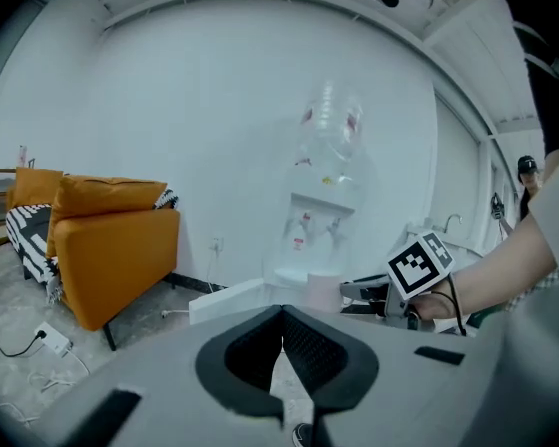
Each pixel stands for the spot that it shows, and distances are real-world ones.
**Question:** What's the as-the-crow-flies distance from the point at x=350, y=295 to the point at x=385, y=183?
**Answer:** 97.7 cm

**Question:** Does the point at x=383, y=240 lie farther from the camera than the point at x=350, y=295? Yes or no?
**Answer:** yes

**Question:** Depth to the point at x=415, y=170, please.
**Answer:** 90.9 cm

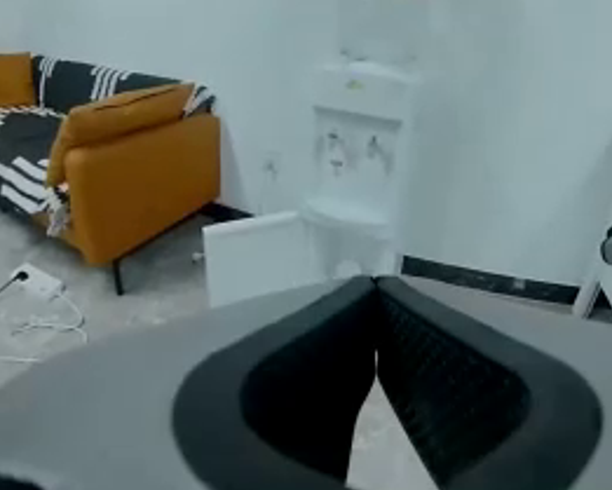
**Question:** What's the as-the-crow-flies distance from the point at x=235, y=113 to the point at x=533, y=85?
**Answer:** 117.6 cm

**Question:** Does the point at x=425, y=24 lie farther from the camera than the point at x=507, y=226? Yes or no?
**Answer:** no

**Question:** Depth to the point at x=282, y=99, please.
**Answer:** 131.4 cm

